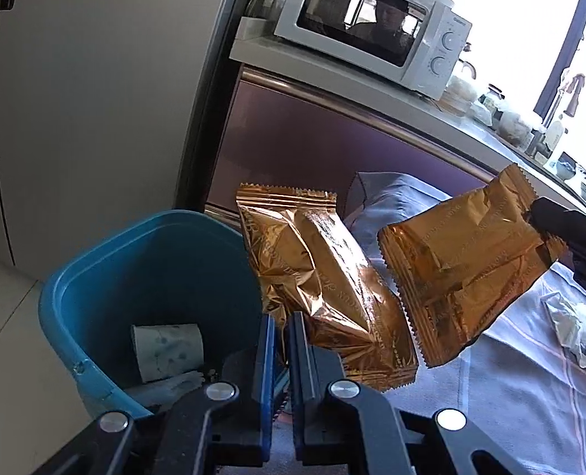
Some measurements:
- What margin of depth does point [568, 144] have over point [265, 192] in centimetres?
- Around 95.2 centimetres, I think.
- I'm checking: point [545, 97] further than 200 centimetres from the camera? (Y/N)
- N
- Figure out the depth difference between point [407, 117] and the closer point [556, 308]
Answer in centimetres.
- Something like 26.4 centimetres.
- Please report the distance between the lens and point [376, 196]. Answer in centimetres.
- I'd estimate 44.6 centimetres.
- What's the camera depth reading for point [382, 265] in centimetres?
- 29.4 centimetres.
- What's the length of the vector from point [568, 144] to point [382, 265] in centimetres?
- 146.5 centimetres
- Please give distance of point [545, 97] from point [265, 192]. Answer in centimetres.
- Roughly 159.0 centimetres.
